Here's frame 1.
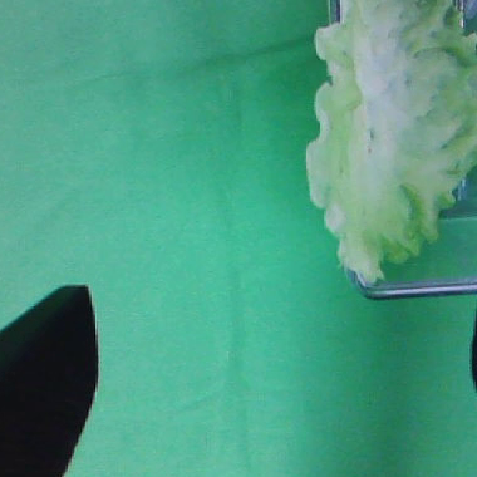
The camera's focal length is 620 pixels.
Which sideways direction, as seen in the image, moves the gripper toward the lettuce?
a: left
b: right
b
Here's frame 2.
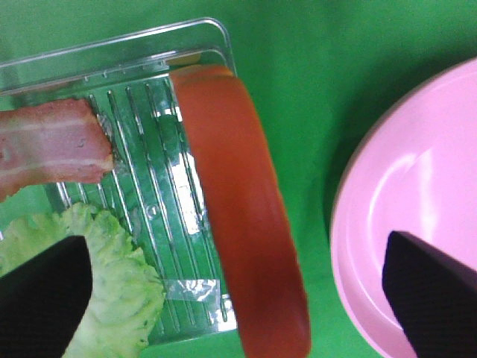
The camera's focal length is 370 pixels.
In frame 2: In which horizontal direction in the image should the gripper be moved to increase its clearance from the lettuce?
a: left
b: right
b
